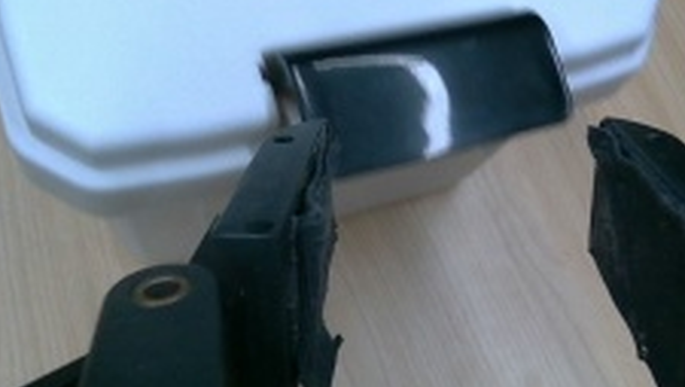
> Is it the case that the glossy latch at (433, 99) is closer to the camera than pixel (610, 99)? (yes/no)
Yes.
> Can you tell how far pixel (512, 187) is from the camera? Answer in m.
0.312 meters.
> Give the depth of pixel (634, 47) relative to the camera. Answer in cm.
17.5 centimeters.
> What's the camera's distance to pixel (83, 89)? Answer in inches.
5.6 inches.
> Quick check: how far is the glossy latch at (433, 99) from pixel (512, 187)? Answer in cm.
17.6 centimeters.
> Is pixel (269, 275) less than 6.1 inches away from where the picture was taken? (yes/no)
Yes.
